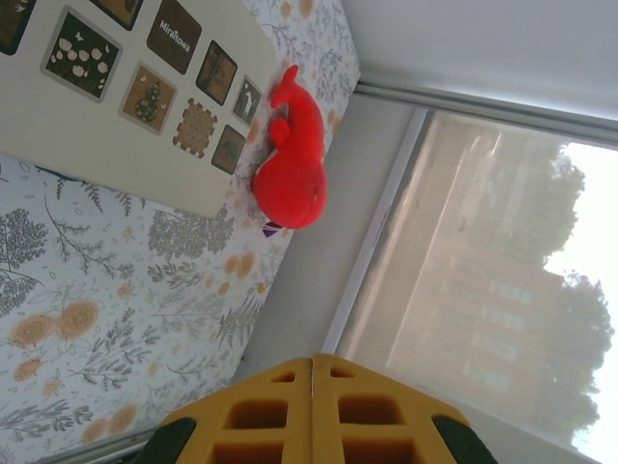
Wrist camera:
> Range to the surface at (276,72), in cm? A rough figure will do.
About 52 centimetres.
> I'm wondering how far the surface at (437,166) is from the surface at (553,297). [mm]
About 334 millimetres.
